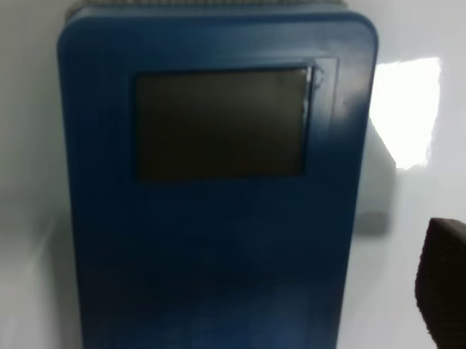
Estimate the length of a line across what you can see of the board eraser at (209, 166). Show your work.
True size ~ 5.4 cm
Endpoints: (68, 166), (360, 166)
Size in pixels = 360 - 68 = 292 px
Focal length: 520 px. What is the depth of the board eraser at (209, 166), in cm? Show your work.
Distance = focal length * true size / size in pixels = 520 * 5.4 / 292 = 9.6 cm
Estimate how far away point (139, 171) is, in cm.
9.5
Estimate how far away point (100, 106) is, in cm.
9.0
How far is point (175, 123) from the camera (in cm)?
9.2
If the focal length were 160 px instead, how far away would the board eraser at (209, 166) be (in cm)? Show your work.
Distance = focal length * true size / size in pixels = 160 * 5.4 / 292 = 3.0 cm
